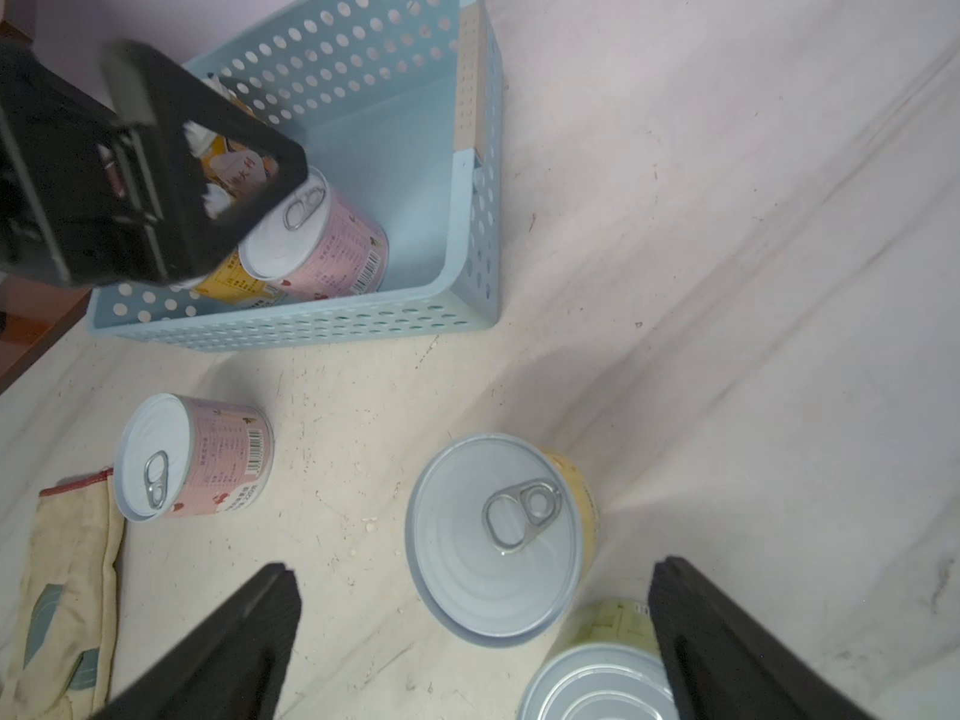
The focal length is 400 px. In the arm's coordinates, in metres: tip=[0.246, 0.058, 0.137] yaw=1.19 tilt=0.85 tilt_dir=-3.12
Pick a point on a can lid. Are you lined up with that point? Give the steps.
Can lid: pixel (494, 541)
Going straight down, the gripper lands at: (546, 546)
Gap right in the image ≈ -0.021 m
Gap up in the image ≈ 0.000 m
Image right, in the arm's axes = (cos(yaw), sin(yaw)) = (cos(1.19), sin(1.19)) = (0.372, 0.928)
Image up, in the arm's axes = (-sin(yaw), cos(yaw)) = (-0.928, 0.372)
Move = gap right * image right + gap up * image up = -0.021 * (0.372, 0.928) + 0.000 * (-0.928, 0.372) = (-0.008, -0.019) m
New position = tip + move = (0.246, 0.058) + (-0.008, -0.019) = (0.238, 0.039) m
Length of the move = sqrt((-0.008)^2 + (-0.019)^2) = 0.021 m
Lined up (within 0.02 m)? 0.021 >= 0.02, so no
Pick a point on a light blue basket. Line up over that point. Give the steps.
Light blue basket: pixel (374, 78)
Going straight down, the gripper lands at: (546, 546)
Gap right in the image ≈ -0.126 m
Gap up in the image ≈ 0.303 m
Image right, in the arm's axes = (cos(yaw), sin(yaw)) = (cos(1.19), sin(1.19)) = (0.372, 0.928)
Image up, in the arm's axes = (-sin(yaw), cos(yaw)) = (-0.928, 0.372)
Move = gap right * image right + gap up * image up = -0.126 * (0.372, 0.928) + 0.303 * (-0.928, 0.372) = (-0.328, -0.004) m
New position = tip + move = (0.246, 0.058) + (-0.328, -0.004) = (-0.082, 0.054) m
Length of the move = sqrt((-0.328)^2 + (-0.004)^2) = 0.328 m
Lined up before the move (within 0.02 m)? 0.328 >= 0.02, so no
